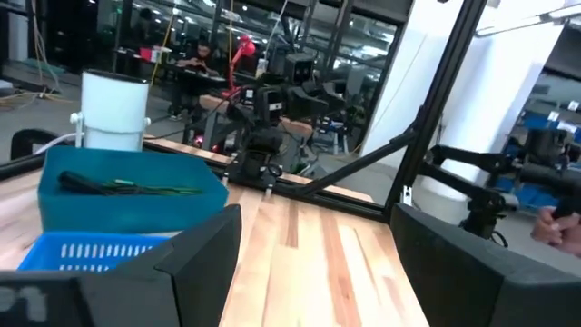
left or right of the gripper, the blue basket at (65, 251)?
Left
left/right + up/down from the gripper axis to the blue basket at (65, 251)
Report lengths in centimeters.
Left: 25.6 cm, down: 13.8 cm
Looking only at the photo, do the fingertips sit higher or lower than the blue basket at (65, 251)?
Higher
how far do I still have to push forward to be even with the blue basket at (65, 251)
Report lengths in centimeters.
16.8 cm
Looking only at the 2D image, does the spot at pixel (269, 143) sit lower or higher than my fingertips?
Higher
